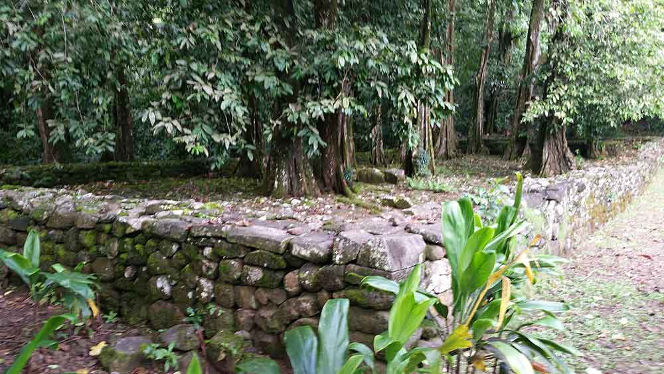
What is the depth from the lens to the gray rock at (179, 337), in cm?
337.7
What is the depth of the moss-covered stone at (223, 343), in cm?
318.4
